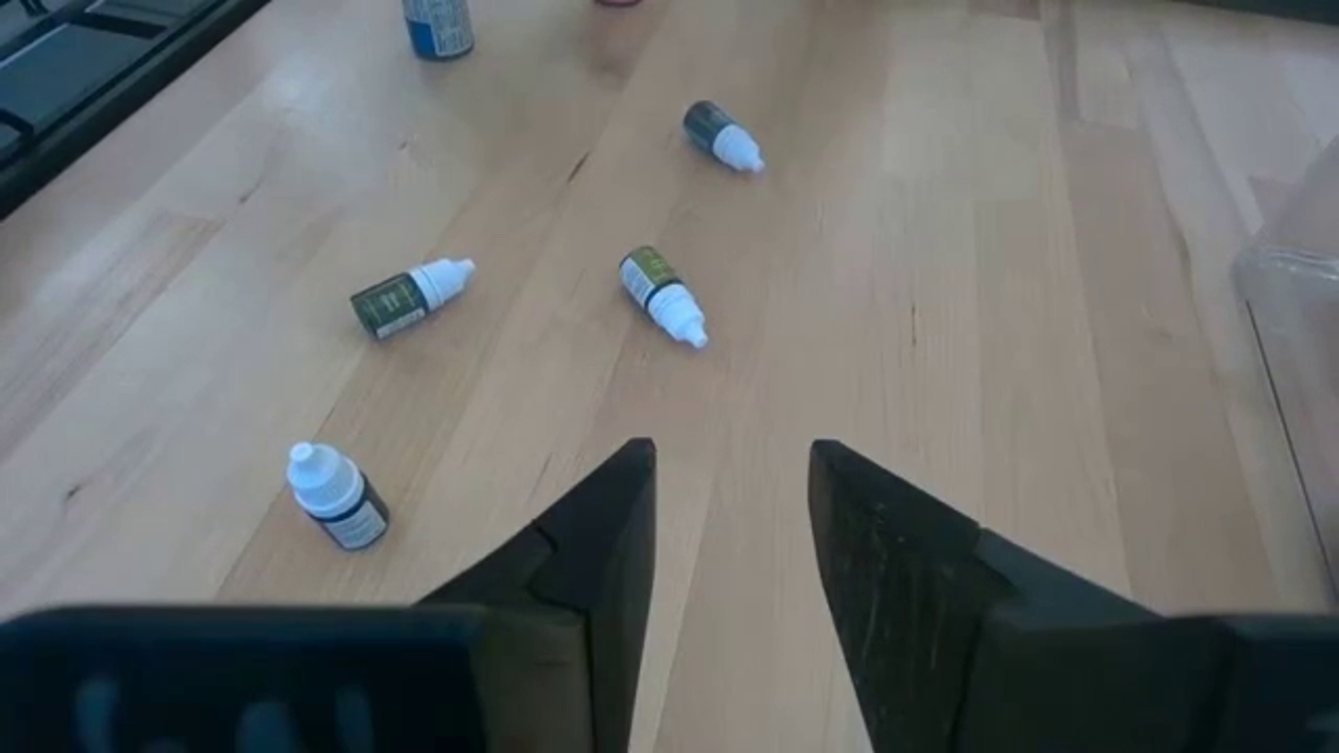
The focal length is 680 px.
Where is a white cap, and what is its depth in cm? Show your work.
Pixel: (440, 275)
Edge pixels: (422, 290), (471, 262)
Size in pixels = sqrt((471 - 422)**2 + (290 - 262)**2) = 56 px
Physical size ~ 2.3 cm
Distance from the camera = focal length * physical size / size in pixels = 680 * 2.3 / 56 = 27.9 cm
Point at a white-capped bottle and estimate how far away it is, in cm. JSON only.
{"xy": [337, 498], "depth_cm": 19.1}
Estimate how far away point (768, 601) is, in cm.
21.0
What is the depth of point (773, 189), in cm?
32.2
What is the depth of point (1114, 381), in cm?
26.4
